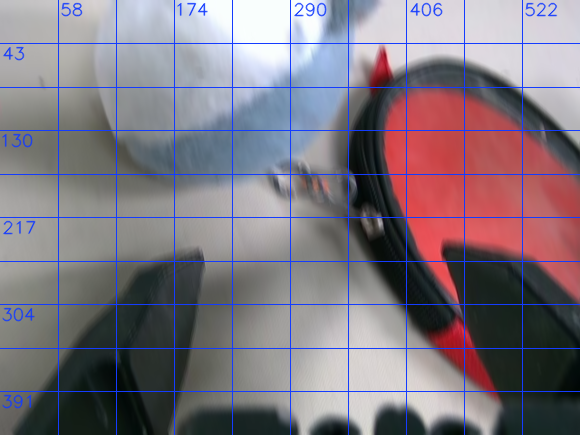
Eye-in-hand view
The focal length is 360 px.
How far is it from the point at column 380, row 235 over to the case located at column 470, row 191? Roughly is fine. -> They're about 6 cm apart.
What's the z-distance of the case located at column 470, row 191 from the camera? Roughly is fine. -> Approximately 17 cm.
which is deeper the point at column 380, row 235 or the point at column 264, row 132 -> The point at column 380, row 235 lies farther out.
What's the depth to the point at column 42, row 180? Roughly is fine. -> Approximately 12 cm.
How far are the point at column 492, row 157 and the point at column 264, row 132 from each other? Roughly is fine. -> They're about 16 cm apart.
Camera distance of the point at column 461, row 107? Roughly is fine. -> Looks like 20 cm.
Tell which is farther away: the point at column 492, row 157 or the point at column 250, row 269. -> The point at column 492, row 157 lies farther out.
